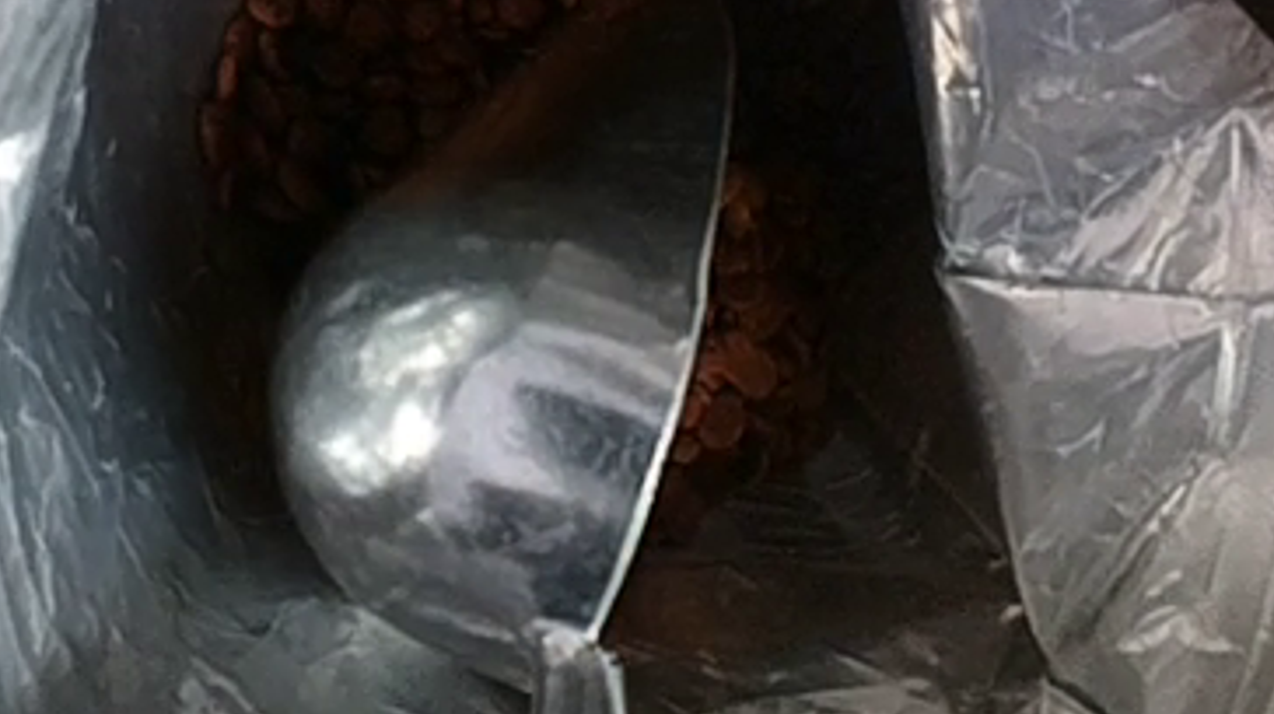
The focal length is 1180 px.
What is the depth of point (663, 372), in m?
0.110
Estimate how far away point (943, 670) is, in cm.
14.6
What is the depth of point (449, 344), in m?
0.110
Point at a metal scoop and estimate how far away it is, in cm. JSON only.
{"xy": [495, 334], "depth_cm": 11.1}
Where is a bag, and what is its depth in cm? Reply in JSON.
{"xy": [1023, 670], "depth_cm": 14.5}
